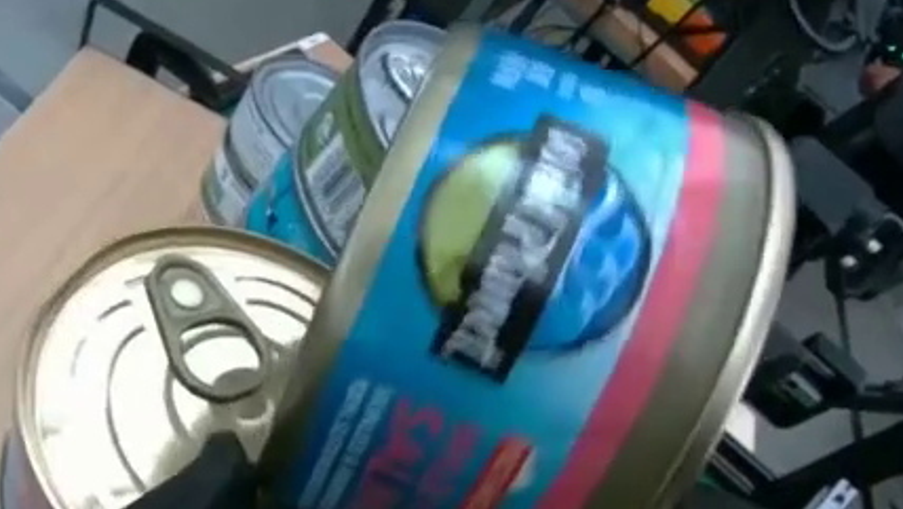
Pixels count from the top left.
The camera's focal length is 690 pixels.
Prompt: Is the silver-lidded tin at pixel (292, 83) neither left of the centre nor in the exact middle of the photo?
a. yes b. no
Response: b.

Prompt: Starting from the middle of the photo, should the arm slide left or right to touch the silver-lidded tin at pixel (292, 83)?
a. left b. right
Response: a.

